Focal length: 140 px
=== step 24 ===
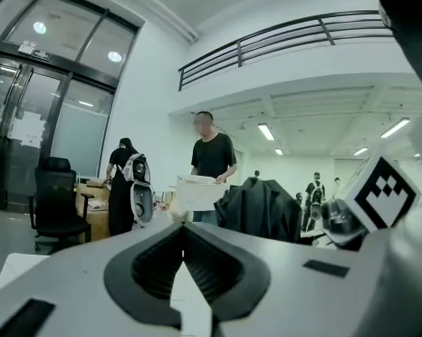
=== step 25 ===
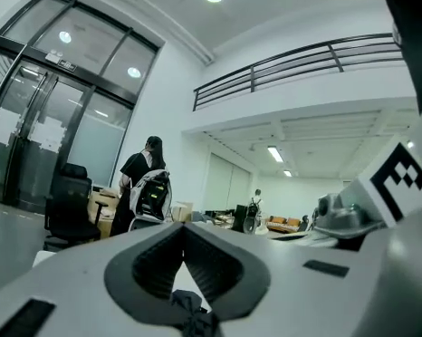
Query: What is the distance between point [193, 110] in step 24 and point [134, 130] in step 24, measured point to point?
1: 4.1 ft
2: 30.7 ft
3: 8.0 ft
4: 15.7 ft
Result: 1
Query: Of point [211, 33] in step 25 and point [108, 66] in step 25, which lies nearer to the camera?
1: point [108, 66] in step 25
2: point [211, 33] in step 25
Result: 1
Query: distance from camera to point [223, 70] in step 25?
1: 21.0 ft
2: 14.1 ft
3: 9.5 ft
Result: 3
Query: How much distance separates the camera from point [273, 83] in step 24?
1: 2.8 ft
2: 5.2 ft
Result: 2
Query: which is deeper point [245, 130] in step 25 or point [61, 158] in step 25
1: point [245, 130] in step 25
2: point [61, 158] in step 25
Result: 1
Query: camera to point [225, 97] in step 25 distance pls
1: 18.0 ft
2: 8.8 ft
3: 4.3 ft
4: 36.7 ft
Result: 2
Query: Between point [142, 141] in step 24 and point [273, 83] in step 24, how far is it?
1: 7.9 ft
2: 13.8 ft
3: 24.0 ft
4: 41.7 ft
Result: 1
